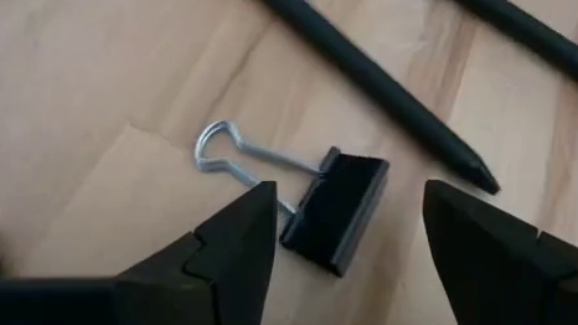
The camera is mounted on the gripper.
Would it be wrong to deny that the black pen at (439,140) is to the right of the binder clip at (329,218), from the camera's perspective?
yes
Rotate this image 180 degrees: would the binder clip at (329,218) then appear lower than the black pen at (439,140)?
no
Taking error as where the robot ended minus where it should be, in image x increasing rightward: if it should be at the black pen at (439,140) but ended at the binder clip at (329,218), is the error positive or negative?
negative
